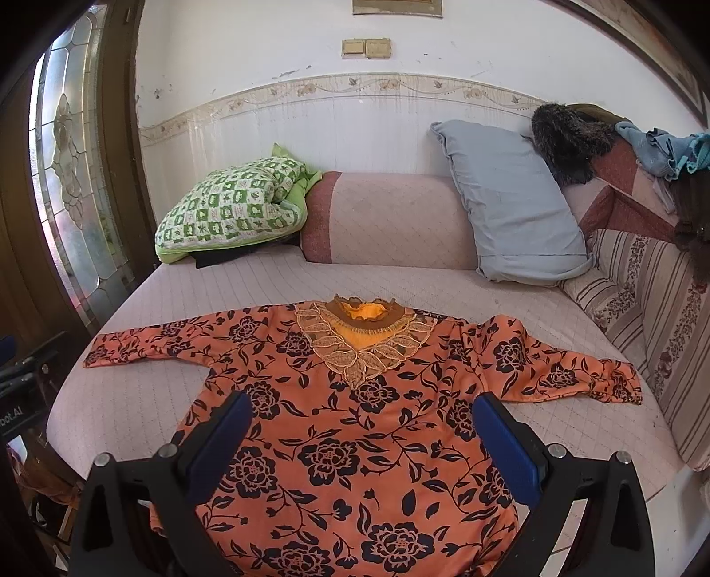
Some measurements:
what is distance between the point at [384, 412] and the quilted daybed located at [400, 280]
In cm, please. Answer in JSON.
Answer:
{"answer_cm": 37.7}
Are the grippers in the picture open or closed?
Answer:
Can't tell for sure
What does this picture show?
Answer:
An orange garment with a dark floral pattern is spread out on a pale padded sofa with pillows behind it, and black and blue robot parts reach in from the bottom.
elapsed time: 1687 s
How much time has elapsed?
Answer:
1687 s
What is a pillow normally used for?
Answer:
It is used to support the head or body while resting.
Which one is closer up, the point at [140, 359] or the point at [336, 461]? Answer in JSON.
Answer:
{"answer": "point at [336, 461]"}
